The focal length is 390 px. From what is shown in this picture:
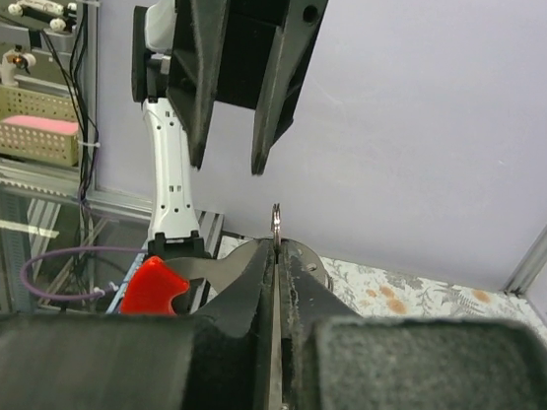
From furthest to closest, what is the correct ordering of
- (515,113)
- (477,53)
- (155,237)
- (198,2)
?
(515,113)
(477,53)
(155,237)
(198,2)

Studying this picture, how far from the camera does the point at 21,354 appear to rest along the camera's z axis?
33 millimetres

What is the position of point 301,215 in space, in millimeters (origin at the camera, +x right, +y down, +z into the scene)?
(62, 23, 863)

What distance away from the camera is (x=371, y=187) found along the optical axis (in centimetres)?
82.2

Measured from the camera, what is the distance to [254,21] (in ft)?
0.661

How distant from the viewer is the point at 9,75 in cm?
117.1

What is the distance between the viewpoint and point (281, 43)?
177 millimetres

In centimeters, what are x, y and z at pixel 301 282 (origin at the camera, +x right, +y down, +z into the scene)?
(0.7, 2.0, 10.1)

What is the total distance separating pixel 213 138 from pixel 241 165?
8.0 cm

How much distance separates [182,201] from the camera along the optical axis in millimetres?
524

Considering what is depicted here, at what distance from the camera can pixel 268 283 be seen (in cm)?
10.3

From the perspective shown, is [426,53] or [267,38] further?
[426,53]

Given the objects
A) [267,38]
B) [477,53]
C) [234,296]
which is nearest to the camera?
[234,296]

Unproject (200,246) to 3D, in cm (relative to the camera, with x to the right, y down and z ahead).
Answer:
(-9.9, 5.7, 52.7)

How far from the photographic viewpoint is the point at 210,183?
0.835 metres

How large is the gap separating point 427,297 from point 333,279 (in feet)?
0.666

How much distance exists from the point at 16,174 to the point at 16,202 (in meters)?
0.107

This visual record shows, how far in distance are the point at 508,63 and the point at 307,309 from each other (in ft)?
2.578

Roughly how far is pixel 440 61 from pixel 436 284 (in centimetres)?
46.1

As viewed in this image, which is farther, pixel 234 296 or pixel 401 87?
pixel 401 87

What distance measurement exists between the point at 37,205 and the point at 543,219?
1068 millimetres

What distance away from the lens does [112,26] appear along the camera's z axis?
67.6 cm

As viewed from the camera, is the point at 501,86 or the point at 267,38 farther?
the point at 501,86
